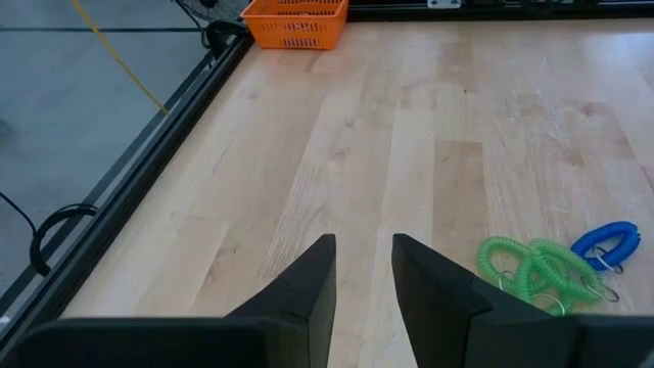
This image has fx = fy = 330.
Operator: Please report the left/right offset of the blue keychain at pixel (607,261) from the gripper. Use centimeters. Roughly is fine. Say it as you would aloud.
Robot: Right: twenty centimetres.
Operator: Vertically, in the tool's frame, how far is it from the tool tip's line to the blue keychain at pixel (607,261)? Use centimeters. Roughly is fine. Say it as you would aloud.
Robot: Down: eight centimetres.
Operator: With 20 centimetres more along my pointing direction, would I still be short of the blue keychain at pixel (607,261)? Reply YES or NO.
Robot: NO.
